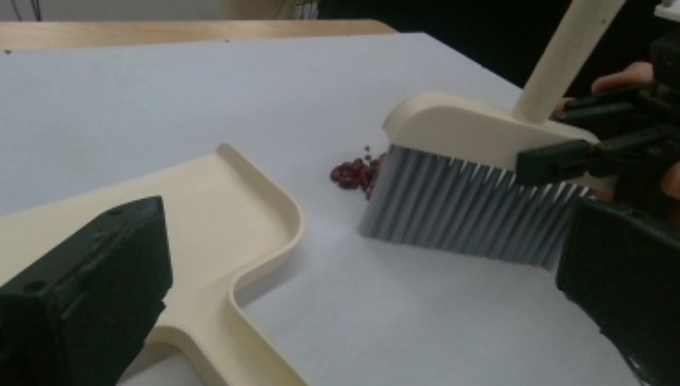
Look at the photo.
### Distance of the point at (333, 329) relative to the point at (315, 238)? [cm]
6.3 cm

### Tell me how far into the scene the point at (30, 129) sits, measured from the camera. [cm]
24.5 cm

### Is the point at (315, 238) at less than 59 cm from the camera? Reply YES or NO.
YES

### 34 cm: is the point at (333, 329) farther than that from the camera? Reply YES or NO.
NO

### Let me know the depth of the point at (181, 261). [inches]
8.0 in

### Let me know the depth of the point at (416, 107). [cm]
22.1 cm

